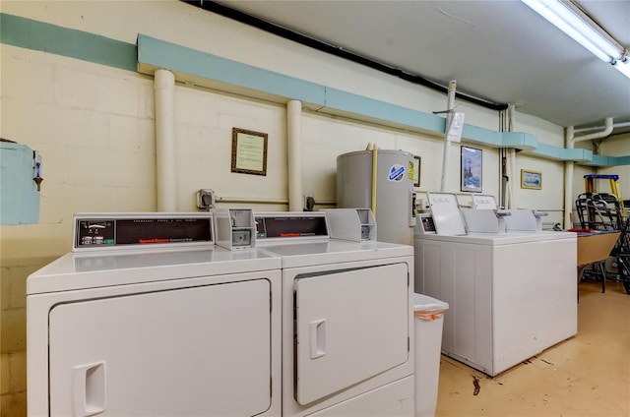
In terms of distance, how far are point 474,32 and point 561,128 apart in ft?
12.5

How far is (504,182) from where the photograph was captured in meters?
4.01

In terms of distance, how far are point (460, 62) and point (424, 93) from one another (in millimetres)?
460

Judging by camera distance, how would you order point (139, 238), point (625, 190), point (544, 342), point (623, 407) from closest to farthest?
point (139, 238)
point (623, 407)
point (544, 342)
point (625, 190)

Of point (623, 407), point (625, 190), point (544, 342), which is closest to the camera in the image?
point (623, 407)

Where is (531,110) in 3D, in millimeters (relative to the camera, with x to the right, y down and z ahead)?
(3041, -1379, 4109)

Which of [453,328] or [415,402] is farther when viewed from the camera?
[453,328]

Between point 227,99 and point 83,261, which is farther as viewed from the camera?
point 227,99

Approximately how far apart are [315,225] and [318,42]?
161cm

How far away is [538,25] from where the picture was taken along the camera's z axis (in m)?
2.27

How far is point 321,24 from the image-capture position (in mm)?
2266

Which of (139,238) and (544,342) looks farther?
(544,342)

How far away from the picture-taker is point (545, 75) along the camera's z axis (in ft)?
10.0

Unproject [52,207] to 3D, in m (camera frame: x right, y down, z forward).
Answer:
(-1.47, -0.01, 1.63)

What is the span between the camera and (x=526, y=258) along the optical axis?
2.21 meters

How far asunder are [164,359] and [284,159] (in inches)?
67.7

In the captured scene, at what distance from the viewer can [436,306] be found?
64.4 inches

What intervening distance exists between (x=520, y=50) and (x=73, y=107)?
344 cm

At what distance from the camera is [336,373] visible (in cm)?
124

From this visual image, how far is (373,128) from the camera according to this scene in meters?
2.87

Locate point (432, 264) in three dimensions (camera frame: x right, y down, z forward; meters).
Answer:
(0.97, 0.46, 2.41)

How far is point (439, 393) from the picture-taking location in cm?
190

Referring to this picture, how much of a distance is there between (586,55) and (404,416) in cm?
344
